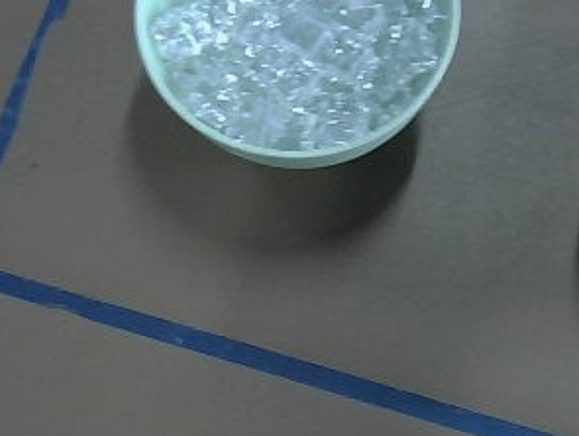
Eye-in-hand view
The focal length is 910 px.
(1) i need the depth for the point at [226, 48]
Solution: roughly 40.8cm
(2) How far from the camera would you say the point at [560, 279] is?
Solution: roughly 39.8cm
(3) What's the distance from my viewpoint to the point at [130, 103]?
Solution: roughly 44.2cm
(4) distance from camera to the point at [55, 281]?
Solution: roughly 41.5cm
